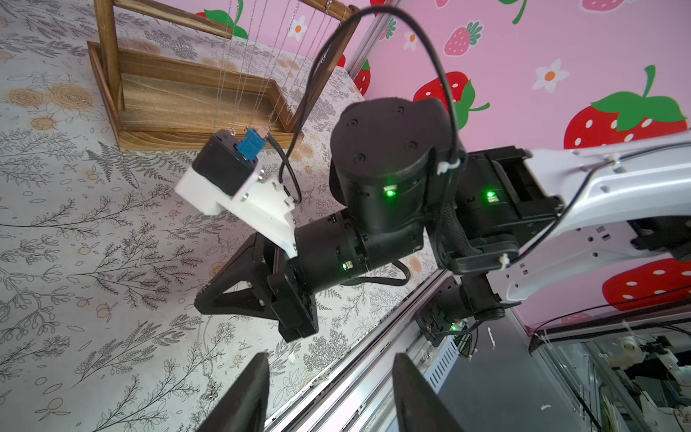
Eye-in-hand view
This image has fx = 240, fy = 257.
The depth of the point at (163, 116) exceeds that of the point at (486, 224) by 21.5 centimeters.
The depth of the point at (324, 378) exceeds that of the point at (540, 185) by 15.9 centimeters.
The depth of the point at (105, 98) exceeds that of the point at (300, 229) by 12.3 centimeters.
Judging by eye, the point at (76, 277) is 25.2 centimeters from the camera.
